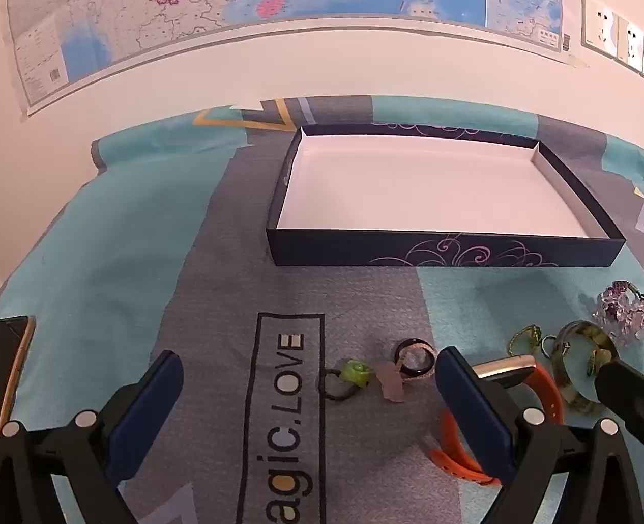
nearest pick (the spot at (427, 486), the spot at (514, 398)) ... the spot at (427, 486)
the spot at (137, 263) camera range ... 23 cm
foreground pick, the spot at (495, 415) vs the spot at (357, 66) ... the spot at (495, 415)
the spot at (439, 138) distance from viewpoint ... 32 cm
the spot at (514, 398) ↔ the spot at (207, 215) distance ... 27 cm
